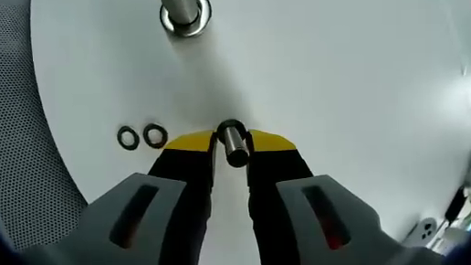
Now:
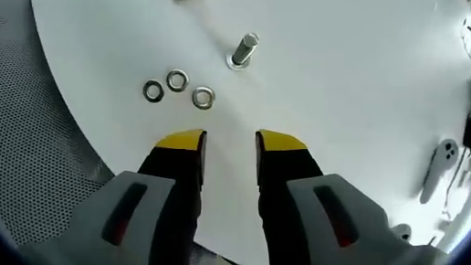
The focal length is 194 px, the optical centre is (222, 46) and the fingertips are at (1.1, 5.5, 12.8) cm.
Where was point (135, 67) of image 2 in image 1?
[119, 107]
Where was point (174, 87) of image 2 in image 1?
[152, 142]
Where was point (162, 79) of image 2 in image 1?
[139, 129]
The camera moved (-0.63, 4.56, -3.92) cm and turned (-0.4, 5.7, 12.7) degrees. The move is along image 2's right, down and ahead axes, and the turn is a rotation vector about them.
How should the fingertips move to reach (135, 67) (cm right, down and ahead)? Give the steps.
Match in image 1: (119, 107)
Lens distortion: too large to triangulate
Depth ~ 15.9 cm
Right of the camera ~ -7.7 cm
Down from the camera ~ 1.8 cm
Offset = (right, down, depth) - fingertips = (-7.7, 1.8, 15.9) - (1.1, 5.5, 12.8) = (-8.8, -3.7, 3.1) cm
If I closed now, would that point be between the fingertips? no
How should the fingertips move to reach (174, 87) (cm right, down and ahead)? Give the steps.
Match in image 1: (152, 142)
Lens distortion: too large to triangulate
Depth ~ 15.7 cm
Right of the camera = (x - centre x) * depth / focal length = (174 - 222) * 15.7 / 194 = -3.9 cm
Down from the camera = (y - centre y) * depth / focal length = (87 - 46) * 15.7 / 194 = 3.3 cm
Offset = (right, down, depth) - fingertips = (-3.9, 3.3, 15.7) - (1.1, 5.5, 12.8) = (-5.0, -2.2, 2.9) cm
If I closed now, would that point be between the fingertips? no
